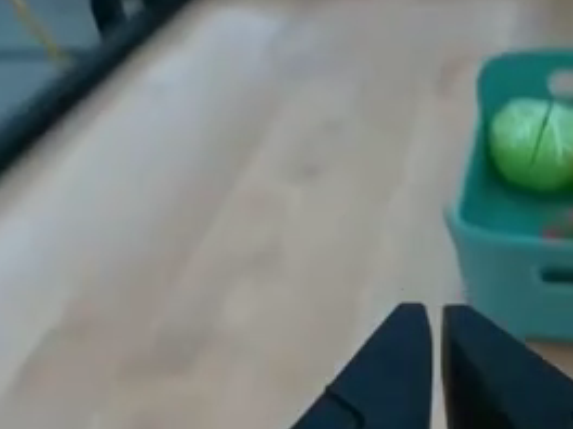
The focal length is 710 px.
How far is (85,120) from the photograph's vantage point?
0.516m

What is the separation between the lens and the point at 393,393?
73mm

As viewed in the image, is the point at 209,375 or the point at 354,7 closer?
the point at 209,375

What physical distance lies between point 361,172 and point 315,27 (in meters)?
0.230

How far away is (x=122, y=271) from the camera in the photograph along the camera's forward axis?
363 mm

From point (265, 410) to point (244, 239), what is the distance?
0.112 meters

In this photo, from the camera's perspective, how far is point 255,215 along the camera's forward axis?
1.252ft

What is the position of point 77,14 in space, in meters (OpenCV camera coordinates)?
(-1.004, -0.977, 3.568)

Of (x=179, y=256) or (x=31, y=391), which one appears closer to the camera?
(x=31, y=391)

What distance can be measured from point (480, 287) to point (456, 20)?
1.153 feet

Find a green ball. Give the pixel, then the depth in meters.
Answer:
(541, 144), 0.316 meters

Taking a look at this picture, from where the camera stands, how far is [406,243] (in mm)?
338

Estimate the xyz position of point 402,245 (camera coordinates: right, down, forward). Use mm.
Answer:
(57, 15, 337)

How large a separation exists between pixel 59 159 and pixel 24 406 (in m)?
0.211

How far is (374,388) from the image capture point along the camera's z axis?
0.074 meters

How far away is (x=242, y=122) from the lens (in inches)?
18.54

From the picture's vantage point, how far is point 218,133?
46.2 centimetres

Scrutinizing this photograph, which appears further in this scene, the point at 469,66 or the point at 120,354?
the point at 469,66
